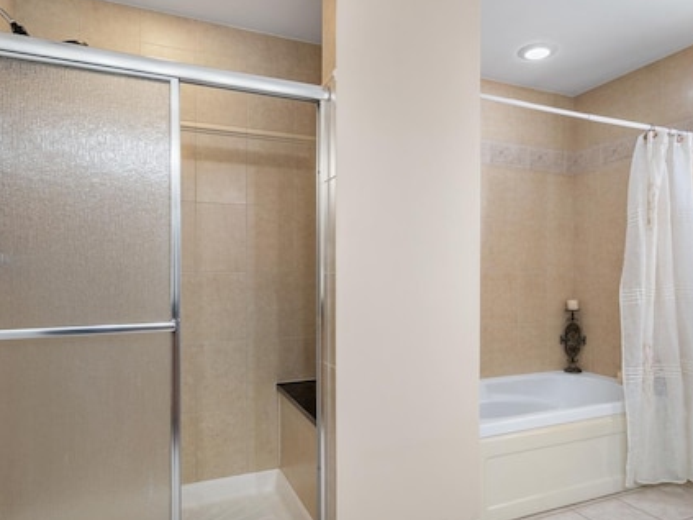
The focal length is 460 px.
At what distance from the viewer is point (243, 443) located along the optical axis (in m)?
2.63

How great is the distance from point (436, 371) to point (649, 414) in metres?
1.42

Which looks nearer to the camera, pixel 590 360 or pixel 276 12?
pixel 276 12

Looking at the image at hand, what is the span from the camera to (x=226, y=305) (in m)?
2.64

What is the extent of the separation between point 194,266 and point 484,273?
6.28 feet

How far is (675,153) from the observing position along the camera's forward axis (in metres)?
2.51

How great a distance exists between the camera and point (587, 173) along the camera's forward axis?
340 cm

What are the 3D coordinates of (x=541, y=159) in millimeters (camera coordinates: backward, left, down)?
(-3445, -1477, -746)

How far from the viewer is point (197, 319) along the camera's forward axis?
258cm

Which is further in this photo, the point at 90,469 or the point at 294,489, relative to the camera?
the point at 294,489

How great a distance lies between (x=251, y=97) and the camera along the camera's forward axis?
2738 millimetres

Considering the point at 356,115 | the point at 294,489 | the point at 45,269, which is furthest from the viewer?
the point at 294,489

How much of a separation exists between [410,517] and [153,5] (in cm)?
278

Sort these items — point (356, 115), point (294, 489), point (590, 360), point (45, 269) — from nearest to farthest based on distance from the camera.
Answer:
point (45, 269)
point (356, 115)
point (294, 489)
point (590, 360)

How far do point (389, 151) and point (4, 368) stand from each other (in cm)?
153

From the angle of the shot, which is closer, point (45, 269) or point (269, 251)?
point (45, 269)

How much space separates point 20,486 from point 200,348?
112cm

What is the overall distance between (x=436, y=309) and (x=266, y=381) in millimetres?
1230

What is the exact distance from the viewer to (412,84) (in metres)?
1.97

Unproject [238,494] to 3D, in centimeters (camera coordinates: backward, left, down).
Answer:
(-258, 61, 133)

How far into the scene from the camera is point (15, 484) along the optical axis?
4.93 feet

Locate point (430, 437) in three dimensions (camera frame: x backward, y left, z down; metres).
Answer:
(-1.93, -0.36, 0.77)

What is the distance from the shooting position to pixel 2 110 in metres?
1.56
